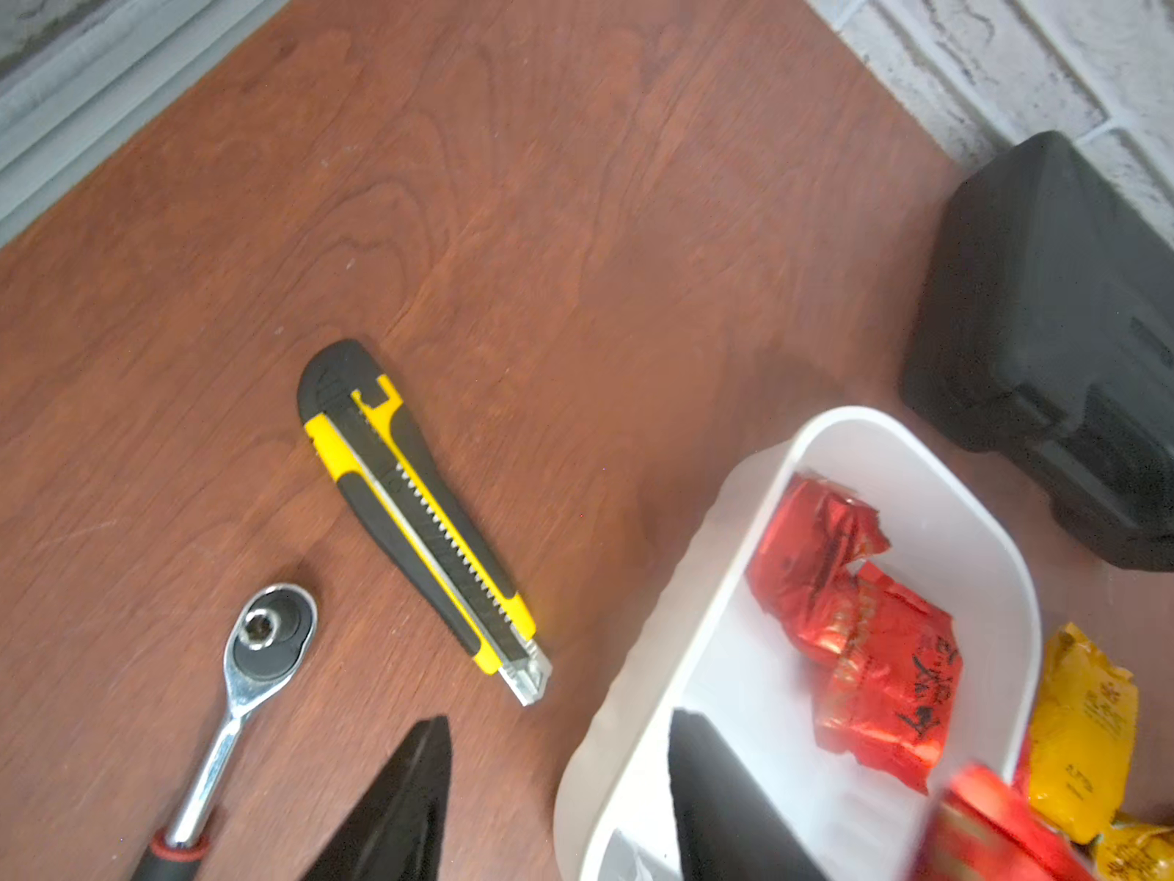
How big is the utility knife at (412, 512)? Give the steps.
Real span ≈ 16.5 cm
Opposite edges: (316, 354), (529, 703)
Span in pixels = √((529 - 316)² + (703 - 354)²) = 409 px
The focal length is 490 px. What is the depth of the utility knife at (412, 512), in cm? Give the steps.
Distance from the camera = focal length × real span / span in pixels = 490 × 16.5 / 409 = 19.8 cm
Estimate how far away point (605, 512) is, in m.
0.248
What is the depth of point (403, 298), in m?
0.235
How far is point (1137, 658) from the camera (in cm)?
36.1
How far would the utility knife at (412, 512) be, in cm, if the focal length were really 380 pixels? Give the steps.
Distance from the camera = focal length × real span / span in pixels = 380 × 16.5 / 409 = 15.3 cm
